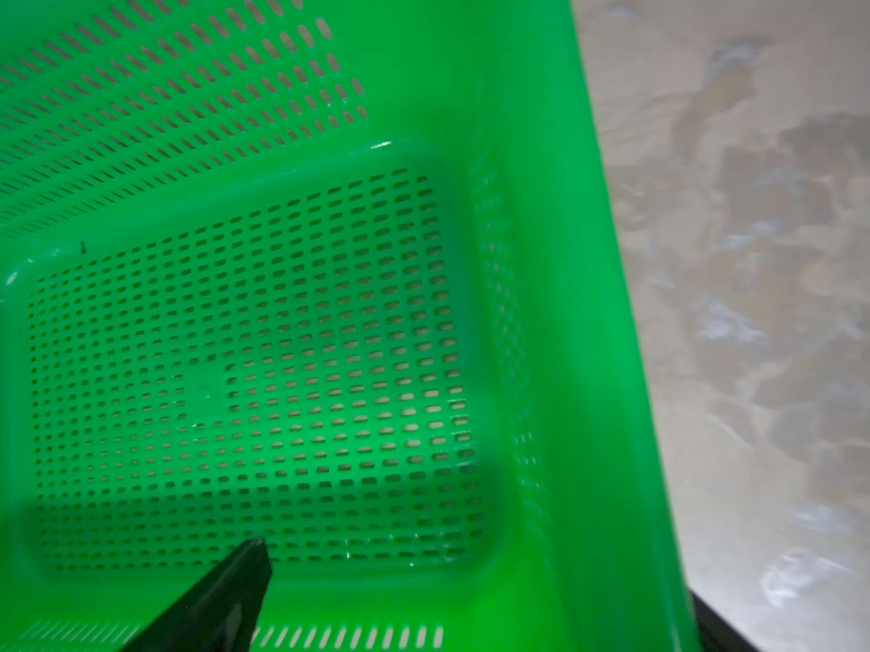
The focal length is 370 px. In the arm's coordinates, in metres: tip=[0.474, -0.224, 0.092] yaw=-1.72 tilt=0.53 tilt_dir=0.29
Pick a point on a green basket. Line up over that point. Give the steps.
Green basket: at (285, 318)
Spot straight below the gripper: (476, 440)
Error right in the image ≈ -0.095 m
Error up in the image ≈ 0.051 m
Image right, in the arm's axes = (cos(yaw), sin(yaw)) = (cos(-1.72), sin(-1.72)) = (-0.149, -0.989)
Image up, in the arm's axes = (-sin(yaw), cos(yaw)) = (0.989, -0.149)
Move = error right × image right + error up × image up = -0.095 × (-0.149, -0.989) + 0.051 × (0.989, -0.149) = (0.065, 0.086) m
Goal = tip + move = (0.474, -0.224) + (0.065, 0.086) = (0.539, -0.138) m
Distance to move = √(0.065² + 0.086²) = 0.108 m
Already lined up (within 0.02 m)? 0.108 ≥ 0.02, so no
